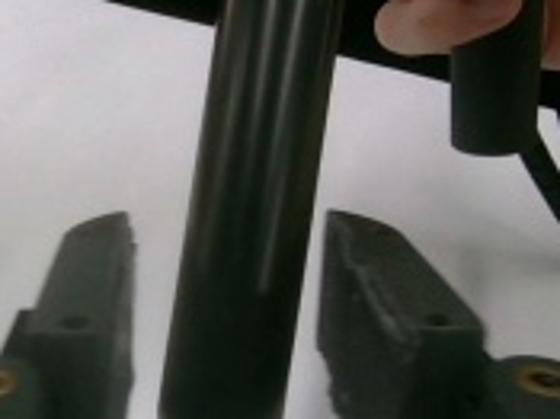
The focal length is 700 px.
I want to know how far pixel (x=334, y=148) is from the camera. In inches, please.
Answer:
16.0 in
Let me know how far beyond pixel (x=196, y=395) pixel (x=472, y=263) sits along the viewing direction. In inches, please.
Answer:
10.3 in
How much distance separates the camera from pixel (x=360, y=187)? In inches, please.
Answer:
14.7 in
